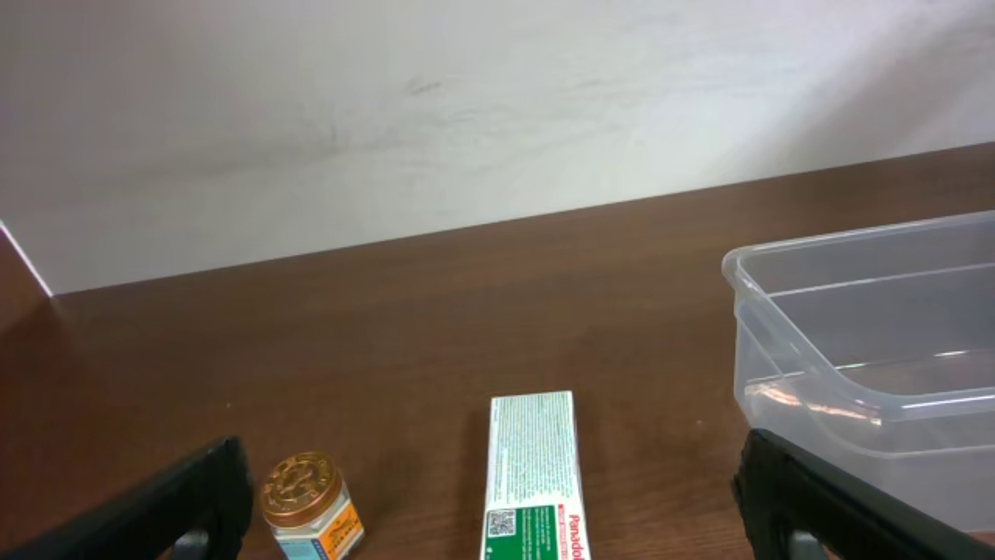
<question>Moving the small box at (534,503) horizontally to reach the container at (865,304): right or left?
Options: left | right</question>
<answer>right</answer>
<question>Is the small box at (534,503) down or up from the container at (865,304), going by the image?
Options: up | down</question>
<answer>down</answer>
